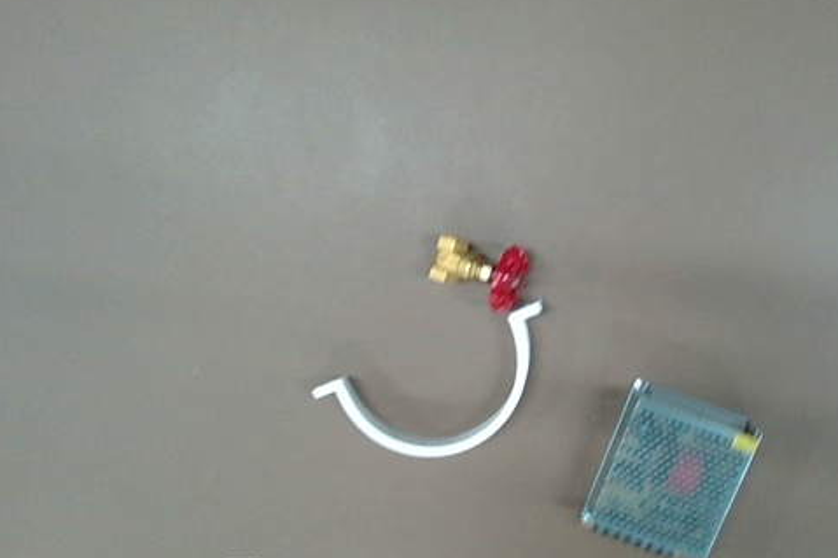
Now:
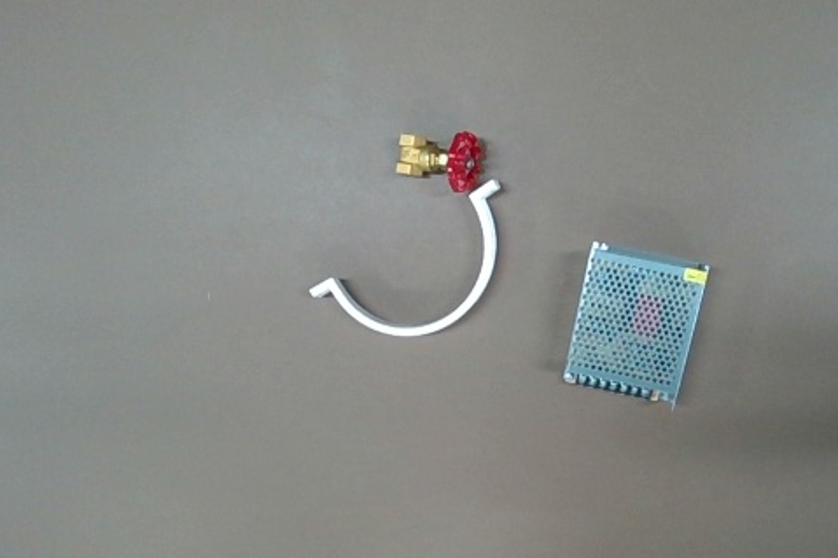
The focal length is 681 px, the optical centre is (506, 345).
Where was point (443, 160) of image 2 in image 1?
[485, 273]
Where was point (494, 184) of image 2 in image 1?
[536, 306]
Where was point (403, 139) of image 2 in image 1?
[442, 241]
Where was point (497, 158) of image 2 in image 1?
[544, 273]
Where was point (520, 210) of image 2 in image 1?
[560, 334]
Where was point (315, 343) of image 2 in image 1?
[310, 441]
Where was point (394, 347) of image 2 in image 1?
[398, 462]
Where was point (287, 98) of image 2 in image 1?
[315, 170]
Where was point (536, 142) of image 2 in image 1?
[589, 264]
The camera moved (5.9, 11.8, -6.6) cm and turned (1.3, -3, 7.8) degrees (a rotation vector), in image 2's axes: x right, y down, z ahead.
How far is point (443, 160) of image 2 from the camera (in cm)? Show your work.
Match in image 1: (485, 273)
Lens distortion: small
Corrected for the turn = (485, 273) rotated by (-1.3, 3, -7.8) degrees = (512, 290)
Parallax in y = 290 - 160 = 130 px
Pixels from centre = 290 - 345 = -55 px
Depth = (focal length * move down - pixels from centre * move ahead) / parallax = (681 * 11.8 - (-55) * (-6.6)) / 130 = (8035.8 - 363) / 130 = 7672.8 / 130 = 59.0 cm
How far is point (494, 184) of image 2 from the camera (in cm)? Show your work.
Match in image 1: (536, 306)
Lens distortion: small
Corrected for the turn = (536, 306) rotated by (-1.3, 3, -7.8) degrees = (567, 315)
Parallax in y = 315 - 184 = 131 px
Pixels from centre = 315 - 345 = -30 px
Depth = (focal length * move down - pixels from centre * move ahead) / parallax = (681 * 11.8 - (-30) * (-6.6)) / 131 = (8035.8 - 198) / 131 = 7837.8 / 131 = 59.8 cm
